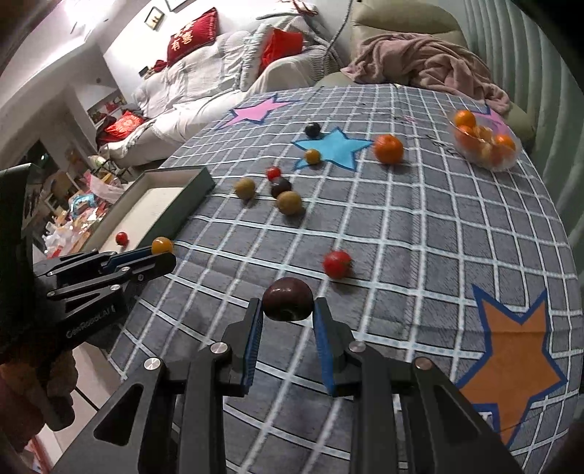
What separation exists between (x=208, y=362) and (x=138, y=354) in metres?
0.185

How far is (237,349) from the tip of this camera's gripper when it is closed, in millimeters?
58

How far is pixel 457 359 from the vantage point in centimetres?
11.1

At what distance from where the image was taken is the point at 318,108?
1.357 feet

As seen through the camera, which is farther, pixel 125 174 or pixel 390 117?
pixel 125 174

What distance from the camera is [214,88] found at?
1.453 m

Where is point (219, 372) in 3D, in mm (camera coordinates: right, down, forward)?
(-23, 42, 66)

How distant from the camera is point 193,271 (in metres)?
0.225

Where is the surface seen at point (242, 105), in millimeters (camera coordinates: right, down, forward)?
(-133, -436, 573)

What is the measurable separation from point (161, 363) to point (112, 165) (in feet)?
9.736

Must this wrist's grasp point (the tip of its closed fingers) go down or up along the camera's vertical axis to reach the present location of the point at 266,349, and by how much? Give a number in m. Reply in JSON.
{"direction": "down", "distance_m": 0.039}

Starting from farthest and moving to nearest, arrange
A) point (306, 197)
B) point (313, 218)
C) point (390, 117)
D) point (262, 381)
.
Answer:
point (390, 117)
point (306, 197)
point (313, 218)
point (262, 381)

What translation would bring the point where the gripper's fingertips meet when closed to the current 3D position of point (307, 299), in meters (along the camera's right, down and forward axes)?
(0.010, -0.009, -0.011)

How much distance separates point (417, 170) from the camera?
227 millimetres

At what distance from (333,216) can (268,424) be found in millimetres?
193

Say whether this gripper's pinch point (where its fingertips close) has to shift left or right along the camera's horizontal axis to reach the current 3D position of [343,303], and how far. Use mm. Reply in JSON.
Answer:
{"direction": "right", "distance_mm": 42}

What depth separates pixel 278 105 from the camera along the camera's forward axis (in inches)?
19.36

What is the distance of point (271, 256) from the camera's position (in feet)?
0.687

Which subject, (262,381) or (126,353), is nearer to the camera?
(262,381)

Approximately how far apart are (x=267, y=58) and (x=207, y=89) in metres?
0.916

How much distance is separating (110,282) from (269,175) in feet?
0.712

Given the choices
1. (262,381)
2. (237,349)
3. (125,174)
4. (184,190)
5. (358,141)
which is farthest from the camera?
(125,174)

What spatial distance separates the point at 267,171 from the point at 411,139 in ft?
0.727

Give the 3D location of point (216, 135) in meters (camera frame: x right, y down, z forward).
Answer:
(-0.165, -0.267, 0.463)

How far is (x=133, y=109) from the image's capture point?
1.931 metres

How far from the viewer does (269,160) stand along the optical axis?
313 mm

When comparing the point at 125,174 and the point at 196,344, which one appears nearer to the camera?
the point at 196,344
